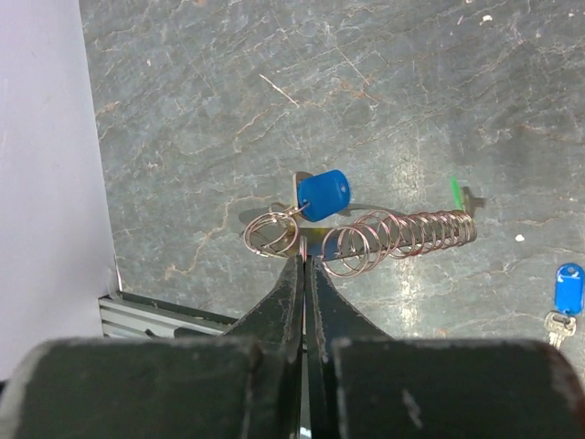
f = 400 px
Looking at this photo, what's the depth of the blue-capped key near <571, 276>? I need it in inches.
14.0 inches.
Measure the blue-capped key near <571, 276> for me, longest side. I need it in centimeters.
4.9 centimeters.
